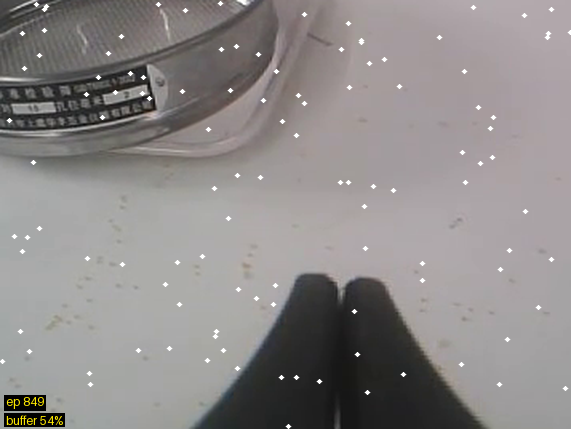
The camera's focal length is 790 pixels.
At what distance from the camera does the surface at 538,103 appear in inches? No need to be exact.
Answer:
16 inches.
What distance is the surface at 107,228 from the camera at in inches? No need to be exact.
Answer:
15 inches.
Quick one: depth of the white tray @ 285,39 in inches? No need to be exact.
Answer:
18 inches.
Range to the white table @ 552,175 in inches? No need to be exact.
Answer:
14 inches.
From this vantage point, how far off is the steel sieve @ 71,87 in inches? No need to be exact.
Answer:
15 inches.
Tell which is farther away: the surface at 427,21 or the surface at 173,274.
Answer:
The surface at 427,21.
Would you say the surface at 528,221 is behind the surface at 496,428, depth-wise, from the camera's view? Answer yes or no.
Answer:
Yes.
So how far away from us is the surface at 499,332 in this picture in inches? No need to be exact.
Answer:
12 inches.
